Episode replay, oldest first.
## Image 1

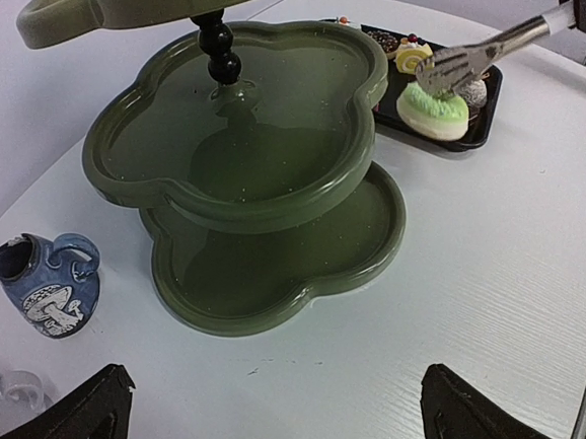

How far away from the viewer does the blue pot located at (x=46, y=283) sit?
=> 243mm.
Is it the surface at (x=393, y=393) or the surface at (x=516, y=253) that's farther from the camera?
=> The surface at (x=516, y=253).
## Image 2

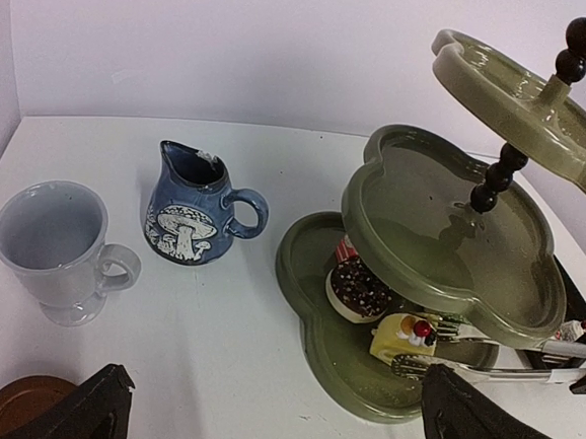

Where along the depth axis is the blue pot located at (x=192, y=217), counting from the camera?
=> 290mm.
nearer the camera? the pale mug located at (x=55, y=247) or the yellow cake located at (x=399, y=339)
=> The pale mug.
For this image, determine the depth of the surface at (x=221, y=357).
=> 267mm.
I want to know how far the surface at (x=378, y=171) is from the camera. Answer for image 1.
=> 347mm.
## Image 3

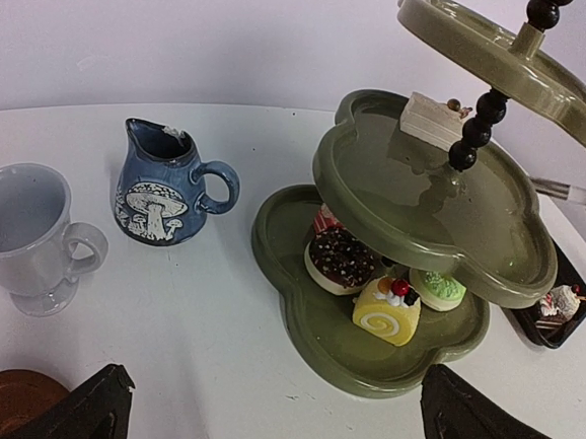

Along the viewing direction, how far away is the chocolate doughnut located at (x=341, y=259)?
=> 318mm.
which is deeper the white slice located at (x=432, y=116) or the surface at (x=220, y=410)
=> The white slice located at (x=432, y=116).
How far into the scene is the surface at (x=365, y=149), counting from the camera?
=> 263mm.
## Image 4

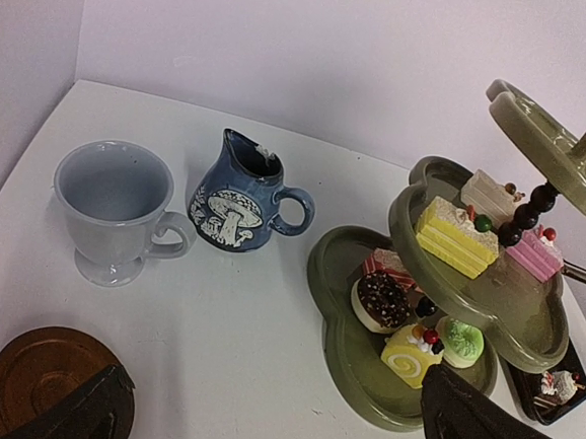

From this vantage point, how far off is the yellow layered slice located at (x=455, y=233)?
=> 232mm.
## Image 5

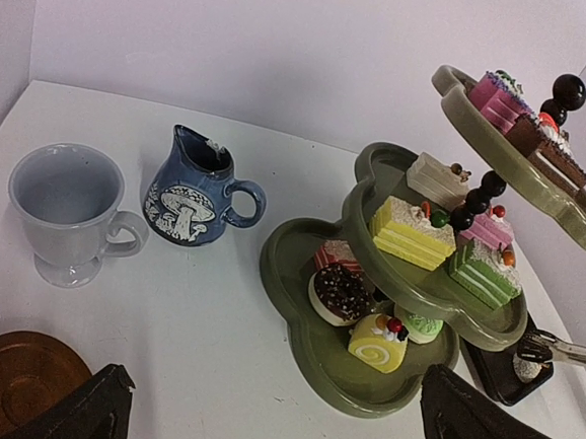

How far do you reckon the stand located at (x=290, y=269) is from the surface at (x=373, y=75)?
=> 391mm.
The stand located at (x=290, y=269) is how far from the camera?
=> 376mm.
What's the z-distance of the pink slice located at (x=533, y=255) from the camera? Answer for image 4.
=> 294mm.
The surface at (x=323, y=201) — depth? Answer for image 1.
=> 179mm.
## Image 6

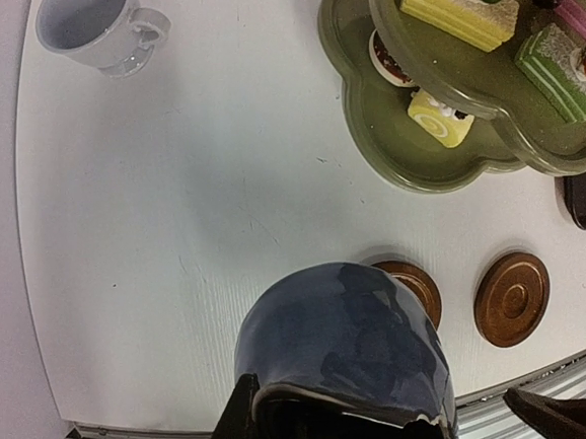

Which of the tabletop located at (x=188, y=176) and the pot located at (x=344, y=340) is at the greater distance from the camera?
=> The tabletop.
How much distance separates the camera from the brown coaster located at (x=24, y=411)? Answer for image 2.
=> 168mm.
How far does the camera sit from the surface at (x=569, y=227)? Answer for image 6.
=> 337mm.
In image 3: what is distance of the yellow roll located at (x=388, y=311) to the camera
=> 279mm.
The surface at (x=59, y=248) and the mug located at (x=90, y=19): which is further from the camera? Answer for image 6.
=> The surface at (x=59, y=248).
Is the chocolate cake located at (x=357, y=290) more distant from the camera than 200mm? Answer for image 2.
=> Yep.
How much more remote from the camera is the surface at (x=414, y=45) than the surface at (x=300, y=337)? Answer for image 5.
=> 218mm.
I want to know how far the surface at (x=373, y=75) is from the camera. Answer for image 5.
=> 567mm.
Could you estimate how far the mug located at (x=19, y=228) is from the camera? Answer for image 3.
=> 209mm.
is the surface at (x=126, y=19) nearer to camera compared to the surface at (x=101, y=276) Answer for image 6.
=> Yep.
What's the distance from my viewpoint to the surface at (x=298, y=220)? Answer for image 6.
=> 309mm.
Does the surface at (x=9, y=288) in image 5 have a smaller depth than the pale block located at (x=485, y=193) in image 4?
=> Yep.
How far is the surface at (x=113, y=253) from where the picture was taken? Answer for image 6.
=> 297mm.
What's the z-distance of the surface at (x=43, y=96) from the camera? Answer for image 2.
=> 398mm.
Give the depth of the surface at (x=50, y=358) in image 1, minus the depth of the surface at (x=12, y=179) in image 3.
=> 71mm.
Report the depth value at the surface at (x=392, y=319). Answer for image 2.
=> 293mm.
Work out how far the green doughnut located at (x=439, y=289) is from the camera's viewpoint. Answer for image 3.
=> 333mm.
